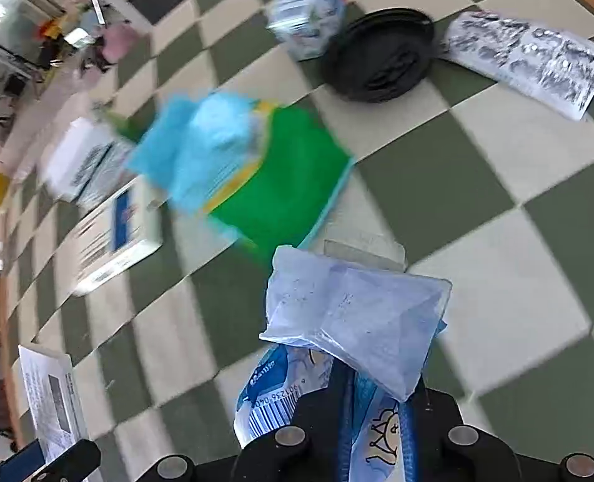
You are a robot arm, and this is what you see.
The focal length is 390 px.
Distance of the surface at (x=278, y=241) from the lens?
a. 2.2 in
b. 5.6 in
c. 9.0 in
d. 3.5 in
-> c
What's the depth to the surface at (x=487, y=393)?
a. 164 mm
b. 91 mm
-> a
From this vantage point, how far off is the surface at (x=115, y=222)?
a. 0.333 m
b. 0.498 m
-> a
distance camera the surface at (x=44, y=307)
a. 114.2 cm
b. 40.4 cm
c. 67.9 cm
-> b
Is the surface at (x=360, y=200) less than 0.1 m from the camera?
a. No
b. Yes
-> a
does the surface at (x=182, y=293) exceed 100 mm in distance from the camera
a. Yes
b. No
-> a
